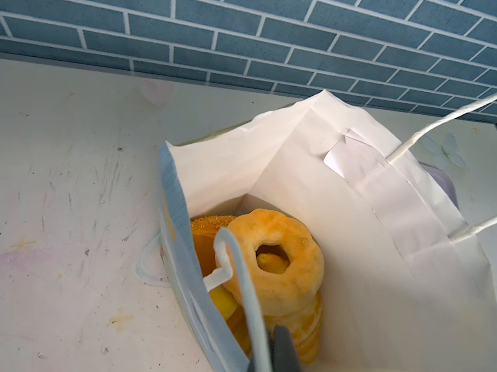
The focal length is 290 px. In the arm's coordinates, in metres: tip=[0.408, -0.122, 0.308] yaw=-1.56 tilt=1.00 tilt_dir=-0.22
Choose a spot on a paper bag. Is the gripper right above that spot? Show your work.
Paper bag: at (422, 276)
Spot straight below the gripper: (182, 341)
Gap right in the image ≈ 0.123 m
Gap up in the image ≈ 0.034 m
Image right, in the arm's axes = (cos(yaw), sin(yaw)) = (cos(-1.56), sin(-1.56)) = (0.011, -1.000)
Image up, in the arm's axes = (-sin(yaw), cos(yaw)) = (1.000, 0.011)
Move = gap right · image right + gap up · image up = 0.123 · (0.011, -1.000) + 0.034 · (1.000, 0.011) = (0.035, -0.123) m
New position = tip + move = (0.408, -0.122) + (0.035, -0.123) = (0.443, -0.245) m
Distance to move = √(0.035² + (-0.123)²) = 0.128 m
Lined up (within 0.02 m)? 0.128 ≥ 0.02, so no
